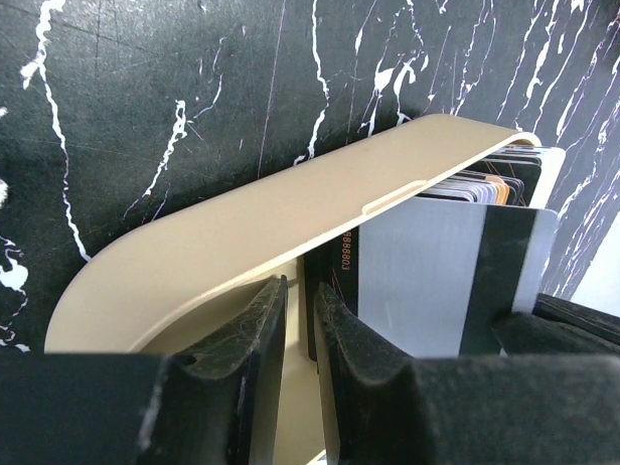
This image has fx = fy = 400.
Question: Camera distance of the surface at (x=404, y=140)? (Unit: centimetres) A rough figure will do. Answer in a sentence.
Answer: The estimated depth of the surface at (x=404, y=140) from the camera is 14 cm.

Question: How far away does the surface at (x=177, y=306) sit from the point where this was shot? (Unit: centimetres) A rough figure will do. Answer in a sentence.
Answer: The z-distance from the camera to the surface at (x=177, y=306) is 8 cm.

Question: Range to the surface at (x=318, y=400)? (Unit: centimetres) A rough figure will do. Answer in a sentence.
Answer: The z-distance from the camera to the surface at (x=318, y=400) is 16 cm.

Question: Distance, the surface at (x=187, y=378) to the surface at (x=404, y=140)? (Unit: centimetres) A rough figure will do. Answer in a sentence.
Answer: A straight line from the surface at (x=187, y=378) to the surface at (x=404, y=140) would be 12 cm long.

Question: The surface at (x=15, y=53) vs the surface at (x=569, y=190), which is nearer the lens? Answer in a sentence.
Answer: Looking at the surface at (x=15, y=53) and the surface at (x=569, y=190), what sits nearer the lens is the surface at (x=15, y=53).

